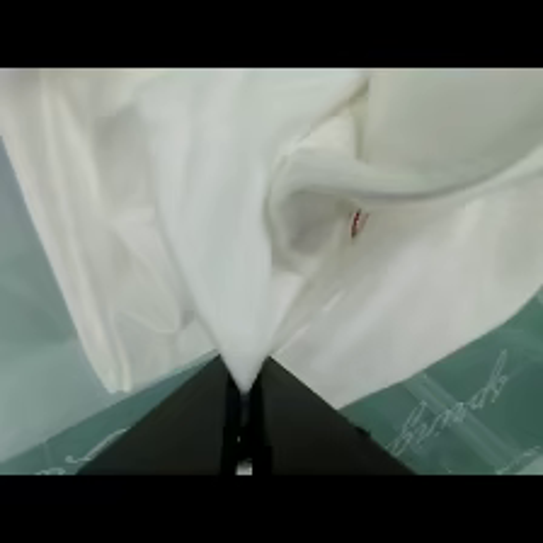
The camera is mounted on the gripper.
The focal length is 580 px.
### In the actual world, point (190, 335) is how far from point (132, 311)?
around 1.2 inches

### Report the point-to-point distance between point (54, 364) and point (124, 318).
around 1.3 inches

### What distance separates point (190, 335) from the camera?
around 9.3 inches

